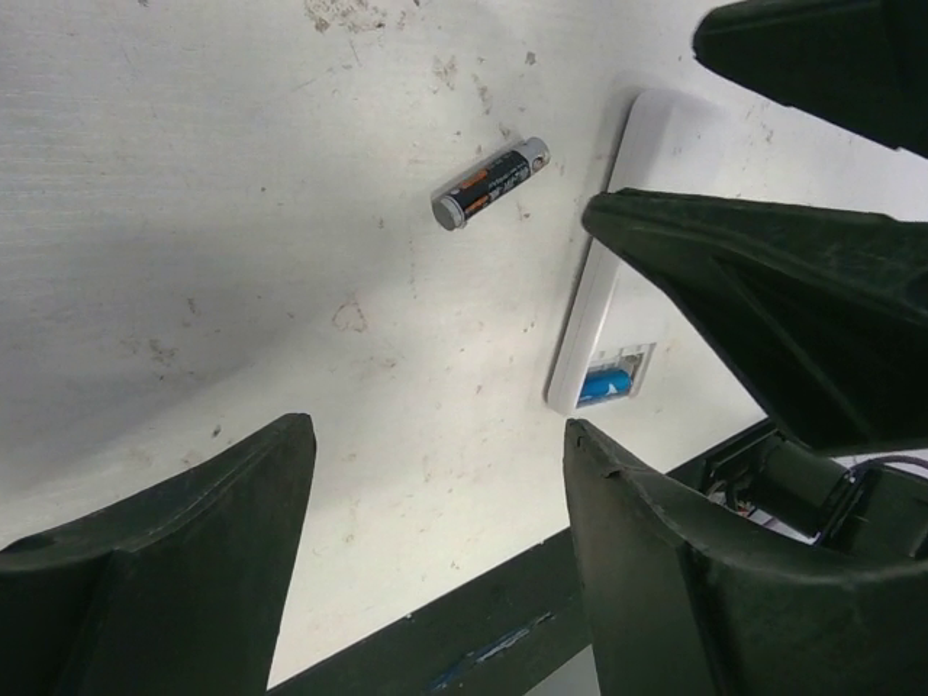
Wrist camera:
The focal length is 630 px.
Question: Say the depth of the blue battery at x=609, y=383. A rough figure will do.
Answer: 11 inches

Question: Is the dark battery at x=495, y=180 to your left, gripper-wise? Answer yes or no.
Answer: no

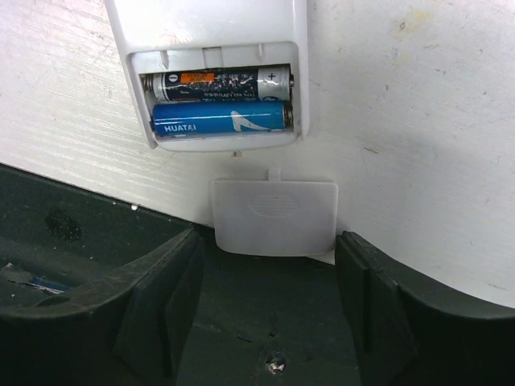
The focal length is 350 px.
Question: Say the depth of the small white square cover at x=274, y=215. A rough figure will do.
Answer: 6 inches

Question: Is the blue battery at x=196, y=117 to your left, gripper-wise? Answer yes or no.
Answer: yes

